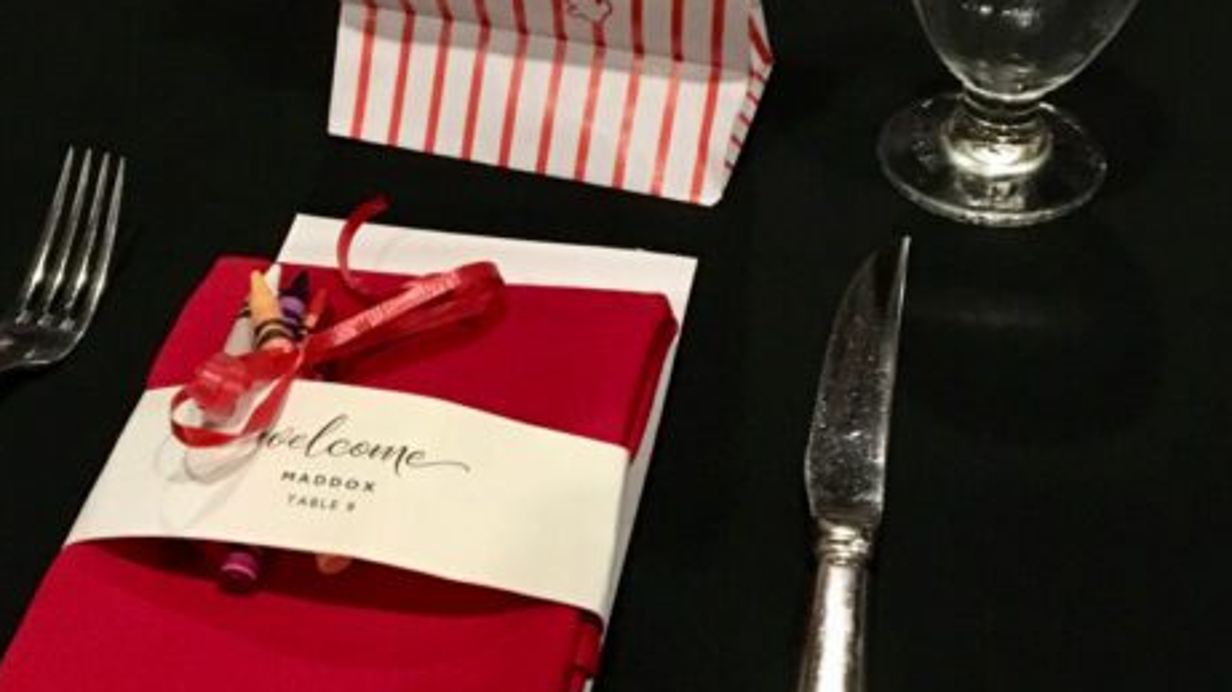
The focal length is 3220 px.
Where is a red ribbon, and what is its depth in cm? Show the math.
Position in the image: (332, 343)
Edge pixels: (172, 423), (490, 263)
Apparent span = √((490 − 172)² + (423 − 263)²) = 356 px
Physical span ≈ 9.0 cm
Depth = focal length × physical span / apparent span = 3220 × 9.0 / 356 = 81.4 cm
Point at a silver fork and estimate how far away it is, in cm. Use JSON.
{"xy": [4, 354], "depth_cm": 84.9}
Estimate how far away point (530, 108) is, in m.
0.914
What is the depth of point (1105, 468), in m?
0.804
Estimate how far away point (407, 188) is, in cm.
90.6
